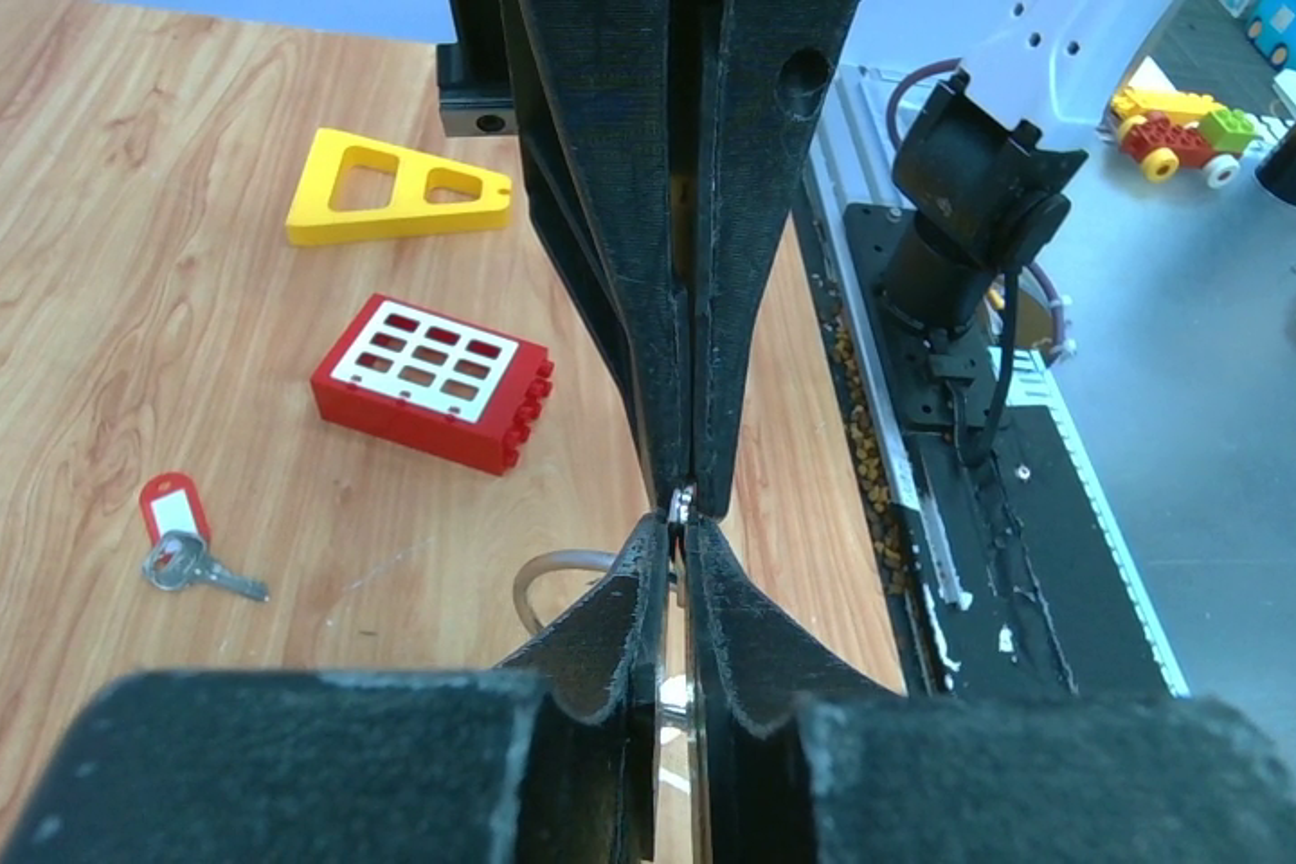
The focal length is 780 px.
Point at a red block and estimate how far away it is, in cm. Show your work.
Pixel: (431, 382)
Endpoints: (332, 350), (537, 416)
Span in pixels = √((537 - 332)² + (416 - 350)²) = 215 px
True span ≈ 10.4 cm
Depth = focal length · true span / span in pixels = 780 · 10.4 / 215 = 37.7 cm
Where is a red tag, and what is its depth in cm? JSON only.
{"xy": [170, 495], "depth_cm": 34.7}
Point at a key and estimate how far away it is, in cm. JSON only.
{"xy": [180, 566], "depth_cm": 32.8}
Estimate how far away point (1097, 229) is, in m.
0.616
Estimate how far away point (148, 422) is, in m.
0.370
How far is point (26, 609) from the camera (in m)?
0.311
